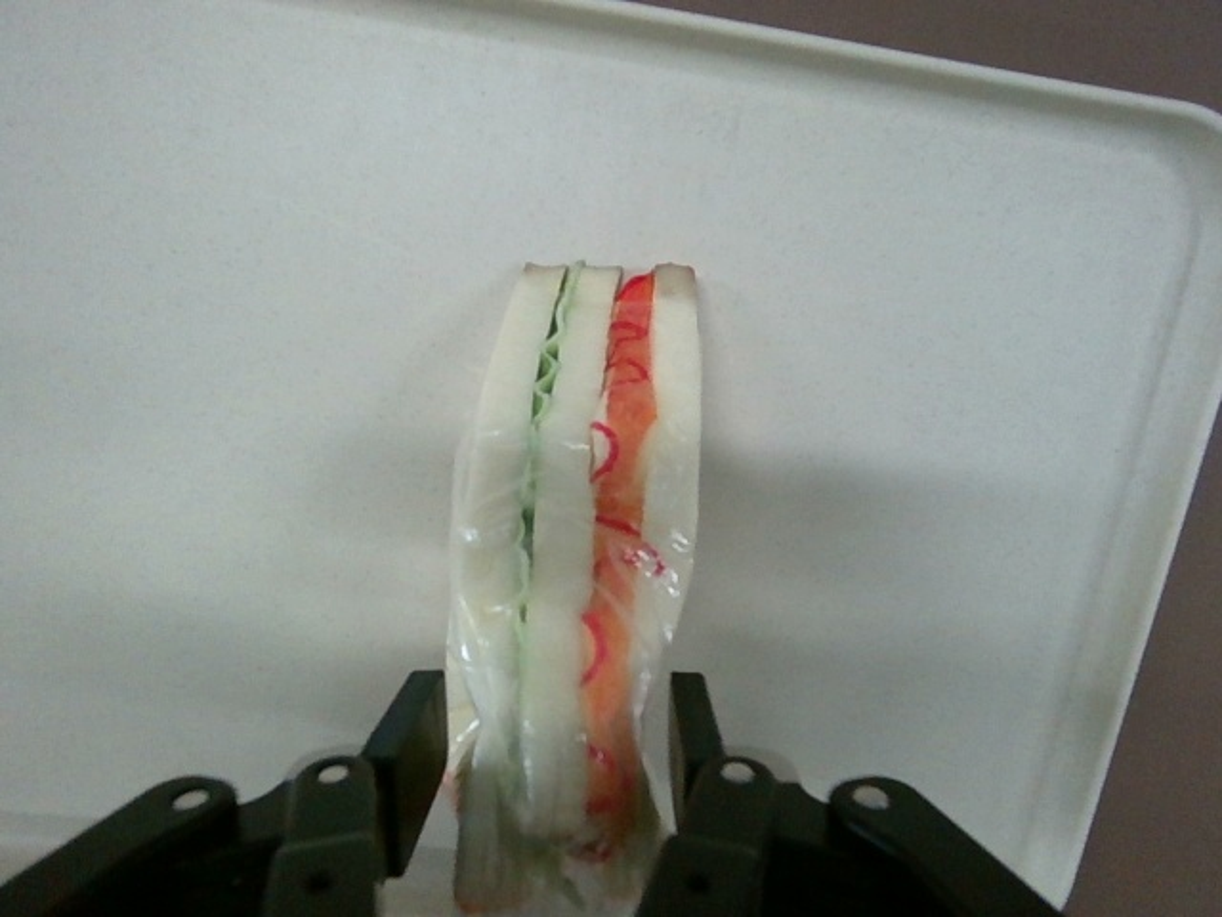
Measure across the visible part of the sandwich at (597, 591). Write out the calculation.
Real span ≈ 4.8 cm
Edges: (449, 585), (683, 595)
Apparent span = √((683 − 449)² + (595 − 585)²) = 234 px
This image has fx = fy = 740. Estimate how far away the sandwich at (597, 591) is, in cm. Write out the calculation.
Distance from the camera = focal length × real span ÷ apparent span = 740 × 4.8 ÷ 234 = 15.2 cm
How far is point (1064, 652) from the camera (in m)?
0.223
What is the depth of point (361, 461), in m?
0.207
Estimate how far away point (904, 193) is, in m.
0.196
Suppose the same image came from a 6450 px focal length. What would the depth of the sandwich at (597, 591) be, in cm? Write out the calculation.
Distance from the camera = focal length × real span ÷ apparent span = 6450 × 4.8 ÷ 234 = 132.3 cm
